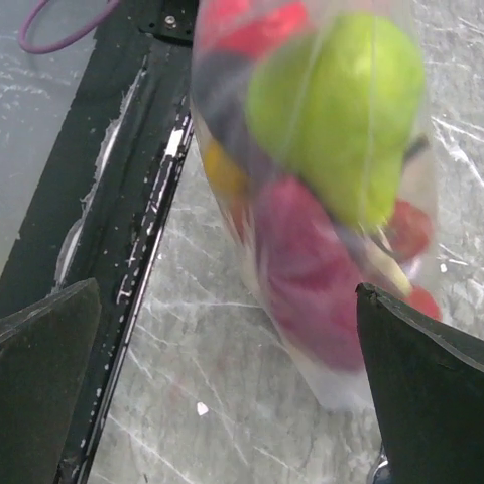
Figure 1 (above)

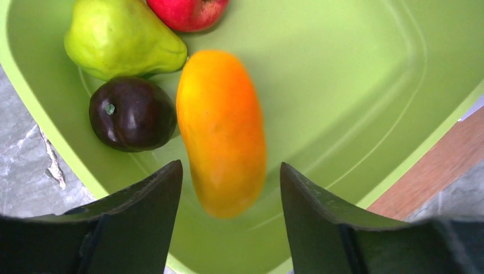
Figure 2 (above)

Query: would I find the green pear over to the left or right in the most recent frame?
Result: left
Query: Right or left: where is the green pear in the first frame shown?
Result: right
